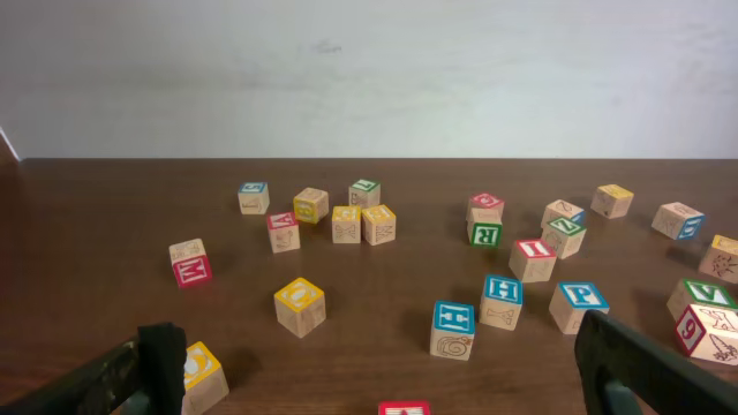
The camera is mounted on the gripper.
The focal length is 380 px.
<question>If I drag the block @ (298, 299) straight toward the cube @ (452, 330), which way does it move in the image, right or left?</question>
<answer>right</answer>
<question>If I drag the block @ (298, 299) straight toward the cube @ (452, 330), which way does it move in the image, left or right?</question>
<answer>right</answer>
